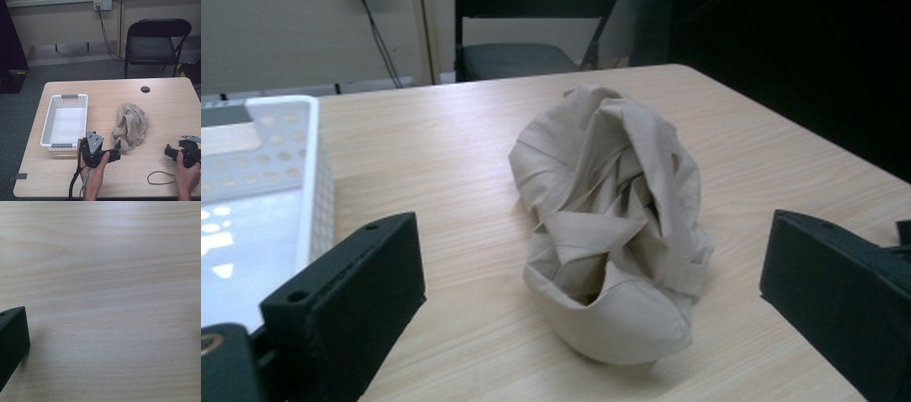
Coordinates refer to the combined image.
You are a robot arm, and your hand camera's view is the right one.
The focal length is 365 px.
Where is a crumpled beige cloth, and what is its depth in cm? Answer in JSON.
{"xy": [610, 242], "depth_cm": 18.7}
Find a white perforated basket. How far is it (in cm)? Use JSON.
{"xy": [260, 180], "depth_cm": 28.9}
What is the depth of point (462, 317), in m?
0.23
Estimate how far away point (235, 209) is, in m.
0.28
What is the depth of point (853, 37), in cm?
87.5
